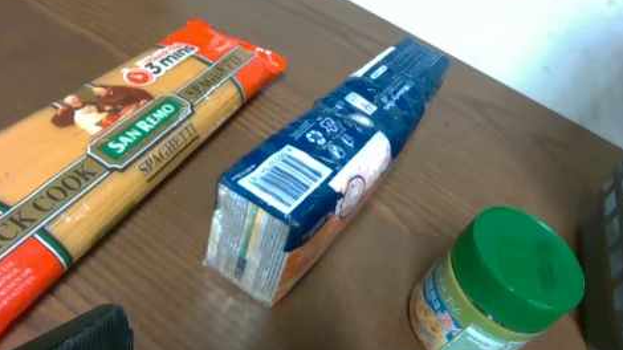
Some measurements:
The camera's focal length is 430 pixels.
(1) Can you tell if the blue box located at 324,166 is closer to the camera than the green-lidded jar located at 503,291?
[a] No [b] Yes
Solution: a
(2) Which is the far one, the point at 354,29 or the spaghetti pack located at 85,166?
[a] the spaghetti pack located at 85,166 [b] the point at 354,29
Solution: b
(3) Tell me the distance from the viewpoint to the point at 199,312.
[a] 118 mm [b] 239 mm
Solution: b
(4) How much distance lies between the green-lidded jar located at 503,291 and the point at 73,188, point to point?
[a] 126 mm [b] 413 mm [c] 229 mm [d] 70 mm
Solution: c
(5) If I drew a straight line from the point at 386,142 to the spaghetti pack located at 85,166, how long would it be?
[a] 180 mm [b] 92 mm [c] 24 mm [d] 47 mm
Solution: a
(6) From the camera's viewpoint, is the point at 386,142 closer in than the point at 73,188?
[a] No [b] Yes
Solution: a
